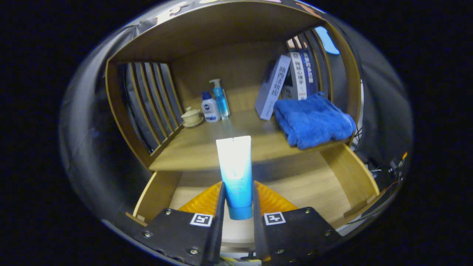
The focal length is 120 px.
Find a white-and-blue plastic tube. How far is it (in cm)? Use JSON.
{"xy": [235, 173], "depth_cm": 12.1}
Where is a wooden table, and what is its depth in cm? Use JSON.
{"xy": [207, 147], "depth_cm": 31.2}
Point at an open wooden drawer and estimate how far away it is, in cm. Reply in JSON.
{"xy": [306, 181], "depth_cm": 28.2}
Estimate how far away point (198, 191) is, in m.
0.314
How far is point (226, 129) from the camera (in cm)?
39.5
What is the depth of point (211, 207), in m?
0.082
